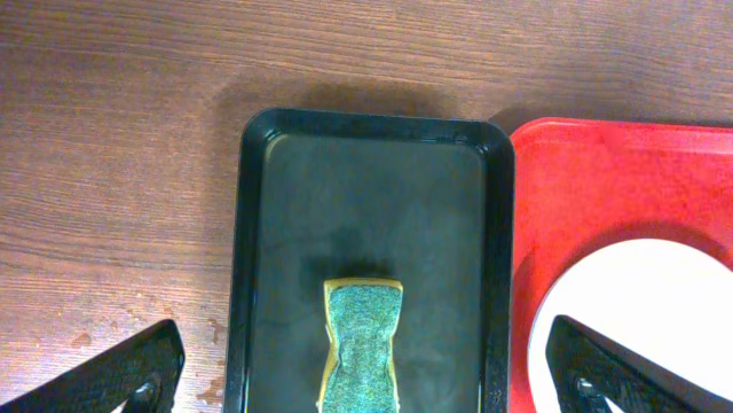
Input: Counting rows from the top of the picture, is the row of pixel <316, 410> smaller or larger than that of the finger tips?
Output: larger
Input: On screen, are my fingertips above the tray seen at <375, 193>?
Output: no
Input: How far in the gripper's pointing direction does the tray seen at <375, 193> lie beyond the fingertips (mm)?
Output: 194
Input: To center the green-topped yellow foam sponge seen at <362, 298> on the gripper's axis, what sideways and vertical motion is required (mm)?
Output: left 3, then down 97
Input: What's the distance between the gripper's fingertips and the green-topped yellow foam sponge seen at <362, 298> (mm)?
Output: 163
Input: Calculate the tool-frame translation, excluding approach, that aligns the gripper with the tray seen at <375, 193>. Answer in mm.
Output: right 6, then down 46
